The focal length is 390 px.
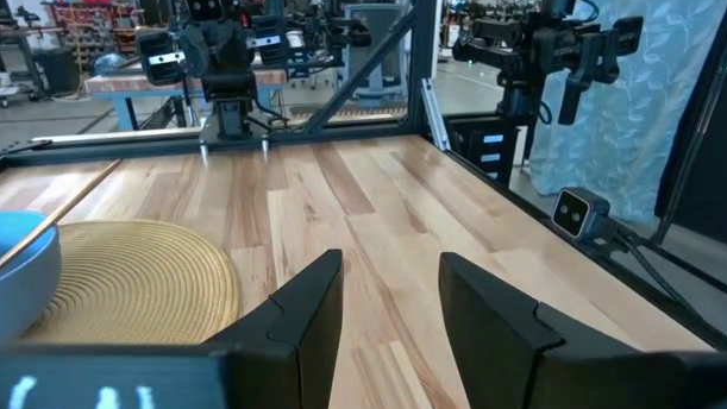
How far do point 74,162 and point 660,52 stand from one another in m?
2.095

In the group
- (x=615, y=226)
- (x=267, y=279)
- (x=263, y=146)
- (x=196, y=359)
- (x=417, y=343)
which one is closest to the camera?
(x=196, y=359)

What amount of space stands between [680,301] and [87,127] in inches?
153.51

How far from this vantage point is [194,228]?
17.80 inches

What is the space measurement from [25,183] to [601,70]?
3.161ft

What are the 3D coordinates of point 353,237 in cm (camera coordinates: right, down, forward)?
(-1.1, 3.7, 43.7)

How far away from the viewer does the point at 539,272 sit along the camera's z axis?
377 millimetres

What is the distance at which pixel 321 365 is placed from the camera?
0.075 m

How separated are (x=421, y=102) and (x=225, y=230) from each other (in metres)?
0.468

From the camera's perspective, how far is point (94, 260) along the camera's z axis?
0.385 m

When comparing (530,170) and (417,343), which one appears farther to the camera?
(530,170)

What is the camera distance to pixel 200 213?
486 millimetres

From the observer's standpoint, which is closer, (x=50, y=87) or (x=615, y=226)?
(x=615, y=226)

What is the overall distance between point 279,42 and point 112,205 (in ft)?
1.030

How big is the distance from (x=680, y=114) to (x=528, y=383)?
6.858ft

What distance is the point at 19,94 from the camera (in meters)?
4.017

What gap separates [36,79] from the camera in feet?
13.055

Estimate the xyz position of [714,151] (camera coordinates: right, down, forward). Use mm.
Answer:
(1380, -208, 1500)

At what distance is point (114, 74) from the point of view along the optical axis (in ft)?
4.979

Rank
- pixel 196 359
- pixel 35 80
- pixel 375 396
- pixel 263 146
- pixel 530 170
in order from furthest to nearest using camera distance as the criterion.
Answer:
pixel 35 80 > pixel 530 170 > pixel 263 146 > pixel 375 396 > pixel 196 359

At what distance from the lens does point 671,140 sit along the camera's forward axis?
166.3 centimetres

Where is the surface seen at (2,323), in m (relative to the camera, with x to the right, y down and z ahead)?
(-0.239, 0.079, 0.252)

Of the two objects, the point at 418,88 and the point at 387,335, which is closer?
the point at 387,335
